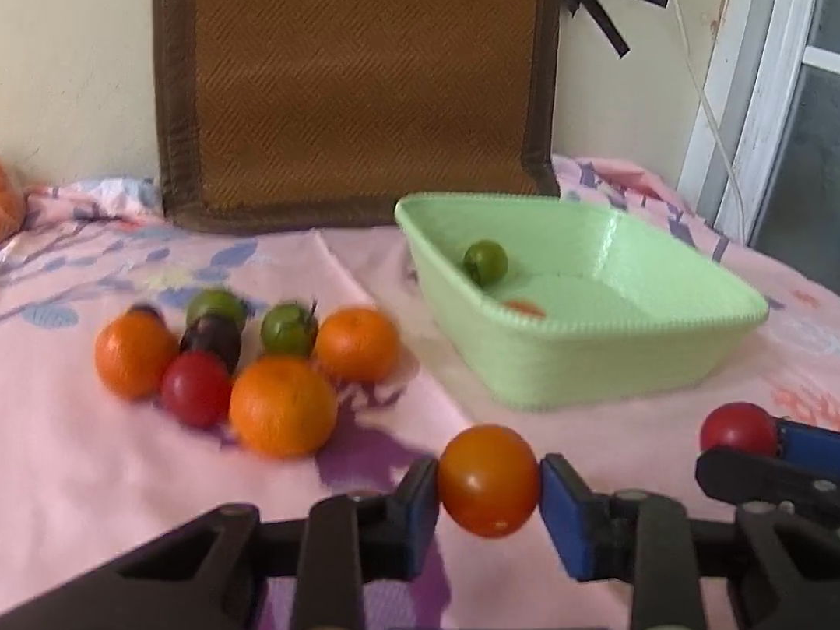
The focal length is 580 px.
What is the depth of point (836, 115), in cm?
54.2
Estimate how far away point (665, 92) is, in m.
0.650
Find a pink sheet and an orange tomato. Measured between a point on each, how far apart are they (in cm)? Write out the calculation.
Pink sheet: pixel (17, 500), depth ≈ 14.3 cm
Orange tomato: pixel (488, 480), depth ≈ 13.7 cm
Offset in the image plane ≈ 16.6 cm
Depth offset = 14.3 - 13.7 = 0.6 cm
Straight-line distance = √(offset in the image plane² + depth offset²) = √(16.6² + 0.6²) = 16.6 cm
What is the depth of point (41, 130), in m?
0.345
